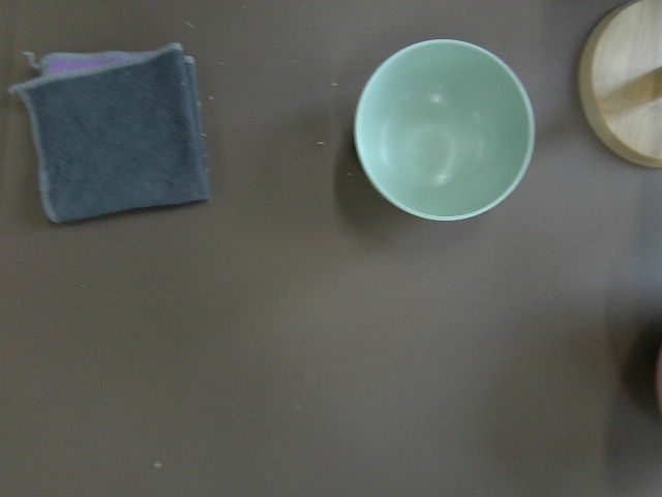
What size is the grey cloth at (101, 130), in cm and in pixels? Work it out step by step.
Actual size ≈ 12.8 cm
Edges: (34, 141), (199, 116)
Size in the image = √((199 - 34)² + (141 - 116)²) = 167 px
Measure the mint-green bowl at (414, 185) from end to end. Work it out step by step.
Actual size ≈ 13.4 cm
Edges: (444, 39), (444, 220)
Size in the image = 220 - 39 = 181 px
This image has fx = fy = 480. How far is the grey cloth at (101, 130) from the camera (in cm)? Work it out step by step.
Depth = focal length · actual size / size in the image = 480 · 12.8 / 167 = 36.8 cm
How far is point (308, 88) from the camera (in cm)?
39.8
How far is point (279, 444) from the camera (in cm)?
38.8
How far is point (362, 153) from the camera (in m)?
0.352
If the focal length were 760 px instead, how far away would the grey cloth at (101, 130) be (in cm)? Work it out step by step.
Depth = focal length · actual size / size in the image = 760 · 12.8 / 167 = 58.3 cm
